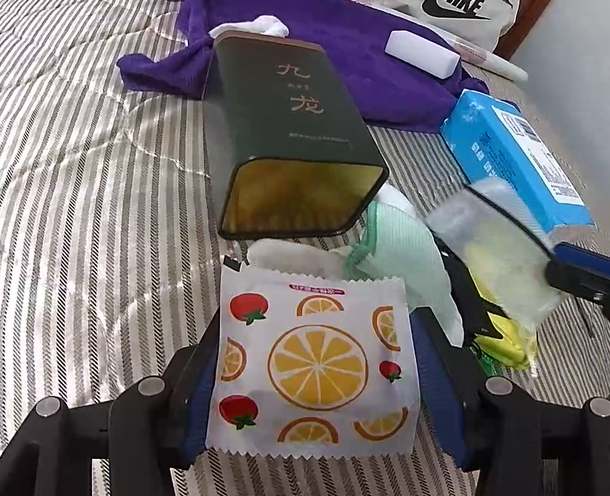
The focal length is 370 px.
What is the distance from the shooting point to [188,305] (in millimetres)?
170

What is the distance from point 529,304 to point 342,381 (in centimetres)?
15.4

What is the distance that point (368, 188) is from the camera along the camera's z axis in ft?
0.62

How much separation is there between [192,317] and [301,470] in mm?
87

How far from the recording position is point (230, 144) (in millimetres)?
157

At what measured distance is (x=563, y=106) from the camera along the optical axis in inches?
24.01

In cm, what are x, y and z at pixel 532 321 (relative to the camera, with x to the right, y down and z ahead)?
(13.9, 4.8, 19.4)

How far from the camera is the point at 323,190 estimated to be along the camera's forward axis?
0.18 meters

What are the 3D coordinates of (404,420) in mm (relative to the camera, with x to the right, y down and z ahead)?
(29, 53, 100)

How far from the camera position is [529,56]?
0.66m

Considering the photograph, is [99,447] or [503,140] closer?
[99,447]

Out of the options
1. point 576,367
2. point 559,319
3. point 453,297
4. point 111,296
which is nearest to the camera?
point 111,296

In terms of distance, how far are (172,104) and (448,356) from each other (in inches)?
9.39

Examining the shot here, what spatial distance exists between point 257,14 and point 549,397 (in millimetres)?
458

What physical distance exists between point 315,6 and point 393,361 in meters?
0.42

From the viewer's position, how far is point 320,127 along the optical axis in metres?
0.17

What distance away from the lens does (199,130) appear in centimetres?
23.3

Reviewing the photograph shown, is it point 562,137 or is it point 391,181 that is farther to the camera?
point 562,137

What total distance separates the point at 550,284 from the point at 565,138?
0.65 meters

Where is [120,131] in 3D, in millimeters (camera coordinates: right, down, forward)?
(-121, -73, 209)

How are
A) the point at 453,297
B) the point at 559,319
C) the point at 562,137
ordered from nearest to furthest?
the point at 453,297 → the point at 559,319 → the point at 562,137

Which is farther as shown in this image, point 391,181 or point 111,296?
point 391,181

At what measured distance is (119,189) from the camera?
0.618 feet
